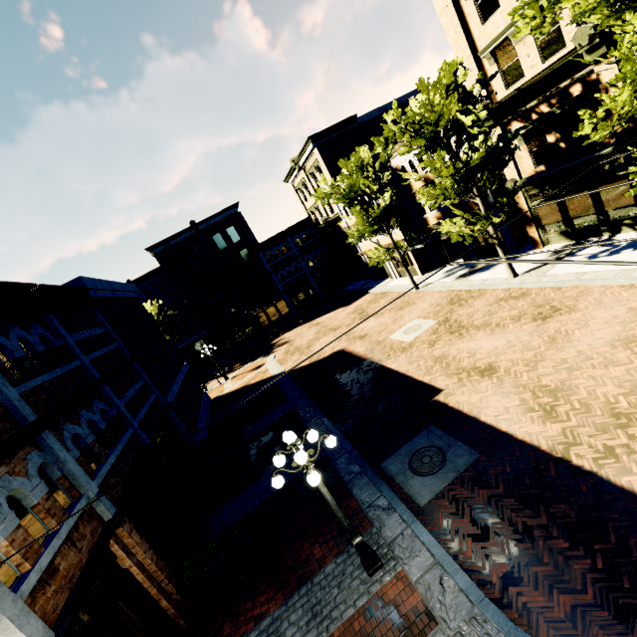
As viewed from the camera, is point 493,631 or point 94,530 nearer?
point 493,631

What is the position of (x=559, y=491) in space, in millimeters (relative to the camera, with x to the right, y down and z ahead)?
(4867, 3482, 6422)

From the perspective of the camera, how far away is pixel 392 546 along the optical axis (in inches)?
276

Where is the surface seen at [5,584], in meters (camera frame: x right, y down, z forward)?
(-4.86, 4.13, 4.95)

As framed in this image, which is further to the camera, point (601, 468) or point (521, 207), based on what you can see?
point (521, 207)

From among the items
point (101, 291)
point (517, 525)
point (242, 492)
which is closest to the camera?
point (517, 525)

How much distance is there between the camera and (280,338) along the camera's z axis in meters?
32.8

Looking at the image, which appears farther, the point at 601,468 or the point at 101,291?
the point at 101,291

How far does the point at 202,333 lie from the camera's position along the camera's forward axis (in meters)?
41.3

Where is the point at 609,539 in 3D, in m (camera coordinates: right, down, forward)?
(4.90, 3.72, 5.36)

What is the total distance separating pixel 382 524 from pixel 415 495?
110 centimetres

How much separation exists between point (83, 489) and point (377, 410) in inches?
360

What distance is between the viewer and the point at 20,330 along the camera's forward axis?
28.2ft

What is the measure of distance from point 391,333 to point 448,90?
11649mm

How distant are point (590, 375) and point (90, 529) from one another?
12712 mm

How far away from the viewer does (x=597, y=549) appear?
532 centimetres

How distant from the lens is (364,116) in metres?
31.2

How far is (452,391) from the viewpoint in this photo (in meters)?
11.0

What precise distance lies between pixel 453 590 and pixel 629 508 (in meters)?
3.42

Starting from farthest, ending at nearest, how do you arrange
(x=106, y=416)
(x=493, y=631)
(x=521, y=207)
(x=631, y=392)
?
(x=521, y=207) → (x=106, y=416) → (x=631, y=392) → (x=493, y=631)

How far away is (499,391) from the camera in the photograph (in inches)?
386

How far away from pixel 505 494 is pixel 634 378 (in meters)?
4.46

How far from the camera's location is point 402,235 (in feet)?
81.9
